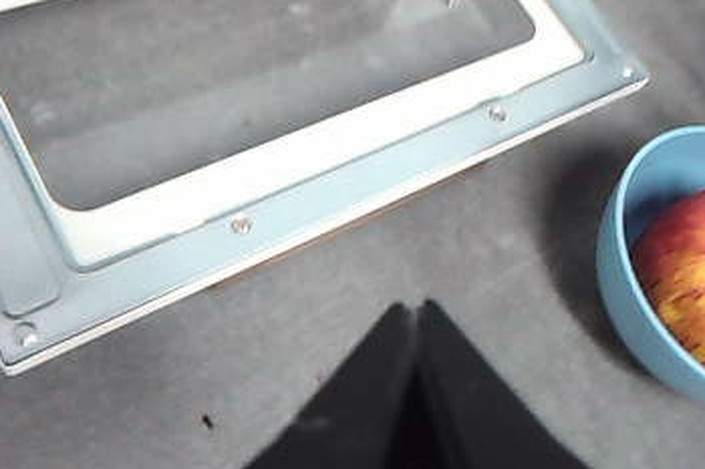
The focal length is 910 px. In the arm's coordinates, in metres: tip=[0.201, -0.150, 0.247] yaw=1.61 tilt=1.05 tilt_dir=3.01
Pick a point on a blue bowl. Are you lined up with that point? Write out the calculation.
Blue bowl: pixel (625, 268)
Spot straight below the gripper: below the picture
Error right in the picture ≈ 0.130 m
Error up in the picture ≈ 0.113 m
Picture right, in the arm's axes = (cos(yaw), sin(yaw)) = (cos(1.61), sin(1.61)) = (-0.039, 0.999)
Picture up, in the arm's axes = (-sin(yaw), cos(yaw)) = (-0.999, -0.039)
Move = error right · picture right + error up · picture up = 0.130 · (-0.039, 0.999) + 0.113 · (-0.999, -0.039) = (-0.118, 0.125) m
New position = tip + move = (0.201, -0.150) + (-0.118, 0.125) = (0.083, -0.025) m
Length of the move = √((-0.118)² + 0.125²) = 0.172 m
Lined up (within 0.02 m)? 0.172 ≥ 0.02, so no
